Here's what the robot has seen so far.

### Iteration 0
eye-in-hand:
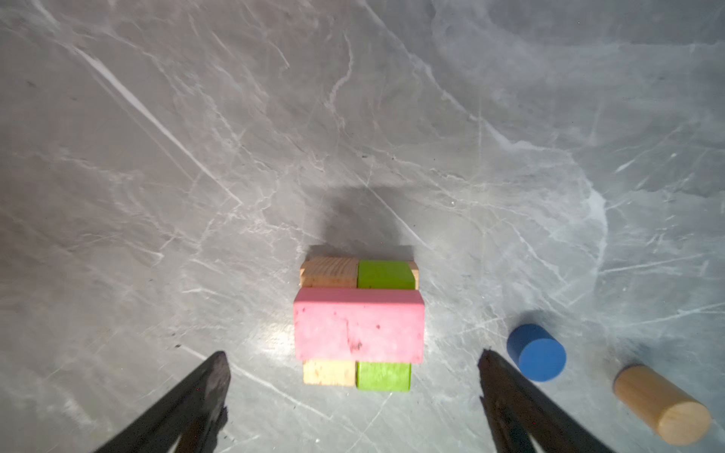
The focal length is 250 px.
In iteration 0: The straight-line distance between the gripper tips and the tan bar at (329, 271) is 5cm.
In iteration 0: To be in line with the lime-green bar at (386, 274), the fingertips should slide 2cm to the right.

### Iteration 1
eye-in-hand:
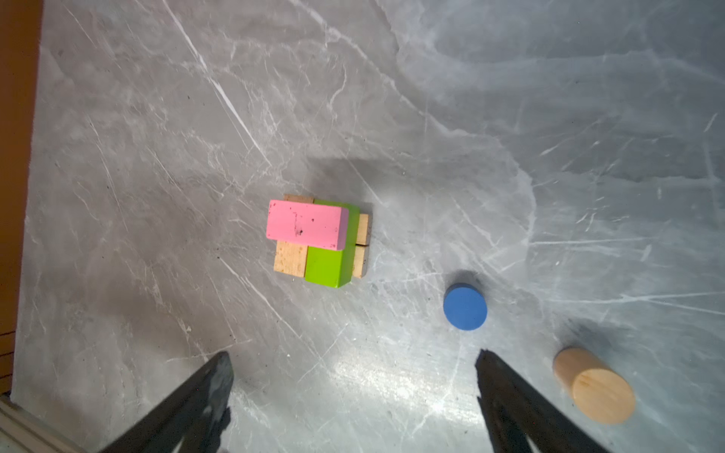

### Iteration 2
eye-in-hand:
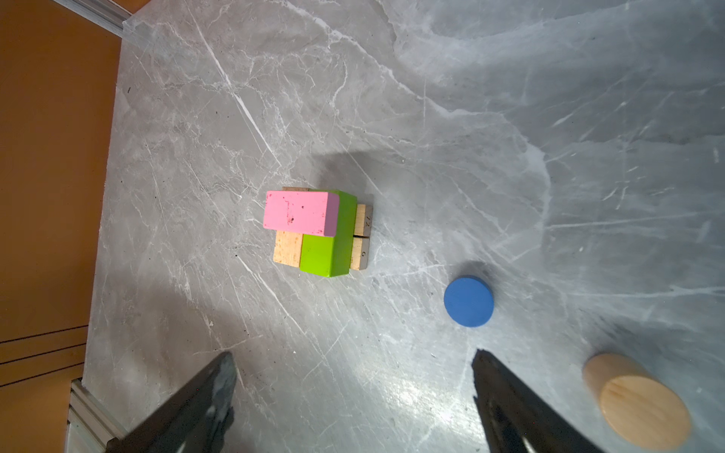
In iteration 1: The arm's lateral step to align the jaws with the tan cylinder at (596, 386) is 14cm to the right.
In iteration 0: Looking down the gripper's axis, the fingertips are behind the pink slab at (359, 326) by 2cm.
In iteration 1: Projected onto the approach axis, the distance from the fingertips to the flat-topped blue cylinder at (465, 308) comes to 8cm.
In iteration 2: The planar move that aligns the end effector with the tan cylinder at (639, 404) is 13cm to the right and 3cm down.
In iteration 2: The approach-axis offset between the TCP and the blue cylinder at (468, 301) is 6cm.
